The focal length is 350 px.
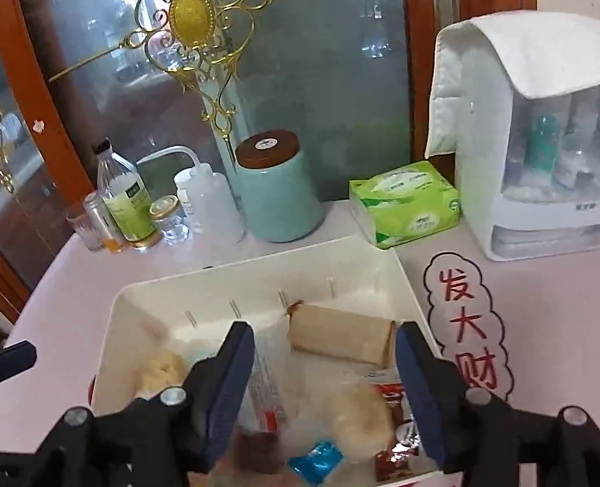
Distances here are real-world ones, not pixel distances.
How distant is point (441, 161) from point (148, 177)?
0.475 m

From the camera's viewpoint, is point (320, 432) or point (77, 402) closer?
point (320, 432)

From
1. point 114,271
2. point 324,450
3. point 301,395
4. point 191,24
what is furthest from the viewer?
point 114,271

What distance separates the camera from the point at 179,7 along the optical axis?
374 mm

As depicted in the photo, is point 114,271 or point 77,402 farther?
point 114,271

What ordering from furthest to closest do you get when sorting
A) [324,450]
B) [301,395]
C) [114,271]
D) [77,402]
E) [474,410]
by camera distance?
[114,271]
[77,402]
[301,395]
[324,450]
[474,410]

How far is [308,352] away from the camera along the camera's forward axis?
0.355 meters

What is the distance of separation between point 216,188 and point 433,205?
0.291m

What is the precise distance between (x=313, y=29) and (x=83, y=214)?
485mm

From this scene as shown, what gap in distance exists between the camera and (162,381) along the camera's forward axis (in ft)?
1.053

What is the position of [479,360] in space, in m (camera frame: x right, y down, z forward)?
(0.183, 0.122, 0.306)

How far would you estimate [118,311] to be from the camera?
0.346 meters

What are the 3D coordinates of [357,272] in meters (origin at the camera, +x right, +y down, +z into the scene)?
(0.063, 0.033, 0.382)

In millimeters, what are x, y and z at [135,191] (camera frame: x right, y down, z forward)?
(-260, -80, 496)

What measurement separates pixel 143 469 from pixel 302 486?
0.261 meters

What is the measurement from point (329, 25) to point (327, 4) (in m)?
0.031

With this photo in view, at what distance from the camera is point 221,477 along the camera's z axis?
24.8 centimetres

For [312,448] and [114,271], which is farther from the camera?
[114,271]

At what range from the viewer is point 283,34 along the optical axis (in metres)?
0.410

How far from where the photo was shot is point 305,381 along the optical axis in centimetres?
33.3

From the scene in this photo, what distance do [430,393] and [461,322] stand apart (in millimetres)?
307

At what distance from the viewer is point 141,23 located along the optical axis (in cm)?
38.9

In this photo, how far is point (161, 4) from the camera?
1.213ft
